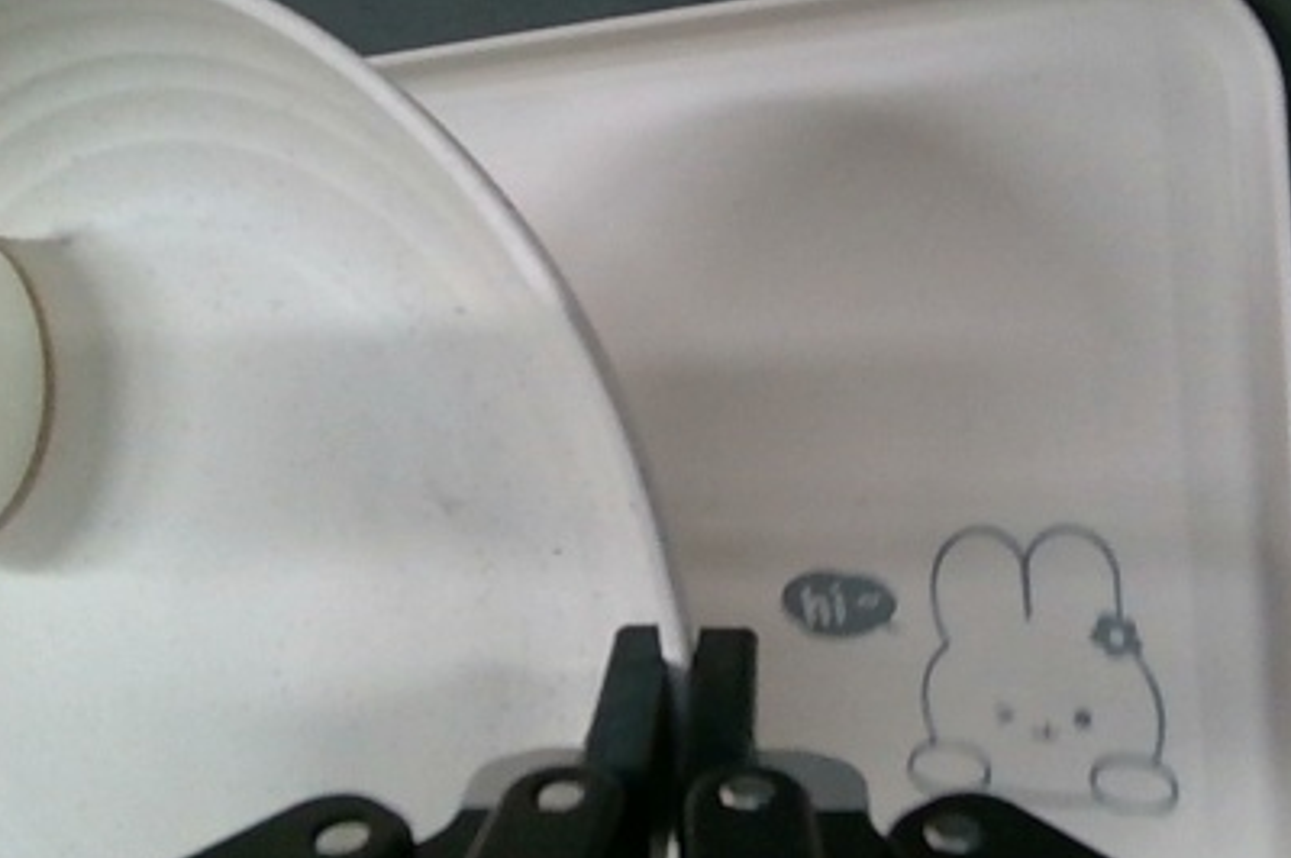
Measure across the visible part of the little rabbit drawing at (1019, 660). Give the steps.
Actual size: about 4.7 cm
Opposite edges: (933, 651), (1154, 675)
Size in the image = sqrt((1154 - 933)^2 + (675 - 651)^2) = 222 px
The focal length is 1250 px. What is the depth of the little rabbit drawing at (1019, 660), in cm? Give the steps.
Distance from the camera = focal length * actual size / size in the image = 1250 * 4.7 / 222 = 26.5 cm
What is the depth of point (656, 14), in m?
0.291
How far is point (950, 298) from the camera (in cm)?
27.1
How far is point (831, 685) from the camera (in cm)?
28.9
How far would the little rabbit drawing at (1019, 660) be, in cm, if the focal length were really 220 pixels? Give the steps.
Distance from the camera = focal length * actual size / size in the image = 220 * 4.7 / 222 = 4.7 cm
